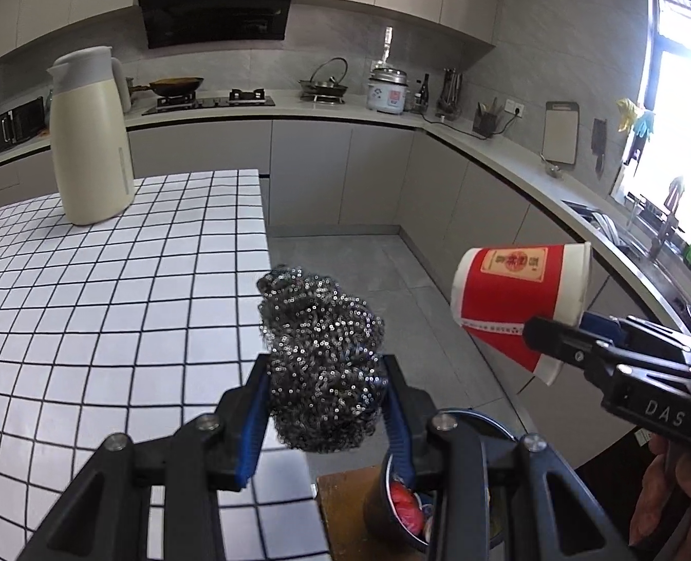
- Which has the larger distance to the camera, the cup at 521,300 or the cream thermos jug at 89,138?
- The cream thermos jug.
- Judging from the image, how far is the cream thermos jug at 89,138 from the steel wool scourer at 320,359?
- 430mm.
- Along the optical axis, what's the offset from the steel wool scourer at 320,359 to the tiled table at 76,323?
- 122mm.
- distance camera the spot at pixel 117,313
- 238mm.
- please estimate depth for the brown board at 349,523
- 458mm.
- which is deeper the spot at pixel 168,125 or the spot at pixel 578,333
- The spot at pixel 168,125.
